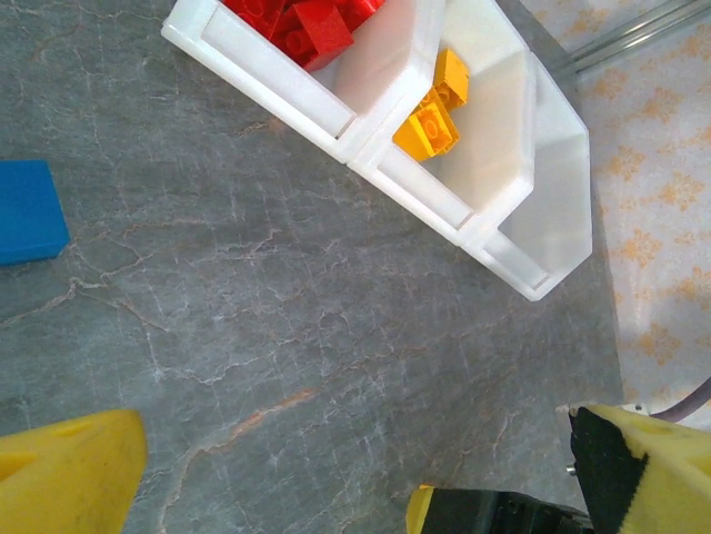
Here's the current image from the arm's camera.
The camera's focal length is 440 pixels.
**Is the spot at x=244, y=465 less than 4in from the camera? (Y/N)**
N.

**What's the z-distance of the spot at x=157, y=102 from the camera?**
22.6cm, roughly.

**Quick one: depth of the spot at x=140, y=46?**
About 22.5cm.

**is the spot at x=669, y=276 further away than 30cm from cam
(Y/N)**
Y.

